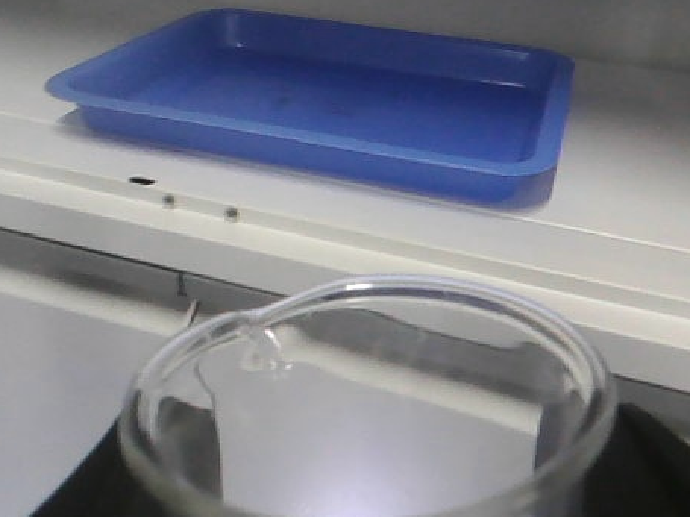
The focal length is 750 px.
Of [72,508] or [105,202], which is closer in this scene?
[72,508]

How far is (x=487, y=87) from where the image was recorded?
614 millimetres

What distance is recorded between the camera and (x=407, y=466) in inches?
8.01

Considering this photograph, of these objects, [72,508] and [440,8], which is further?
[440,8]

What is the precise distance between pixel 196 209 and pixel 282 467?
315 millimetres

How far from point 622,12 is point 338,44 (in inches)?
10.61

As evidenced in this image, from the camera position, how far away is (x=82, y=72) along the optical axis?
0.518m

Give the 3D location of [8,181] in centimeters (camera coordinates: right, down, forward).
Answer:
(-19.7, -4.5, 45.3)

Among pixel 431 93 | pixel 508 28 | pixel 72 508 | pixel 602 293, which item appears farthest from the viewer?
pixel 508 28

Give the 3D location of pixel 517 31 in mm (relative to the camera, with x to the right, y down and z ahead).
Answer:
(170, -224, 733)

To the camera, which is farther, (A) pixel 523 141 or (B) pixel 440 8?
(B) pixel 440 8

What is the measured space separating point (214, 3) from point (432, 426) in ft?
2.409

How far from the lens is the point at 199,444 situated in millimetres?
106

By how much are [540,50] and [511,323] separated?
54.6 centimetres

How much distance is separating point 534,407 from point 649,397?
27.7cm

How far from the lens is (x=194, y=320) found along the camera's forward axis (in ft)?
1.443

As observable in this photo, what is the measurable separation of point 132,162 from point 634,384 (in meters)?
0.316

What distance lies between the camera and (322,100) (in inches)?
22.38

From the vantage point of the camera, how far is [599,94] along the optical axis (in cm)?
62.6

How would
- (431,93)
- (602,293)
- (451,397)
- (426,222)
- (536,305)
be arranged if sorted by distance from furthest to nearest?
(431,93) → (426,222) → (602,293) → (536,305) → (451,397)

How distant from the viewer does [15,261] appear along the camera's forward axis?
46.9 cm

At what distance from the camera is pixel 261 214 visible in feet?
1.381

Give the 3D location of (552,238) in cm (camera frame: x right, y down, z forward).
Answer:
(11.5, -1.1, 41.2)
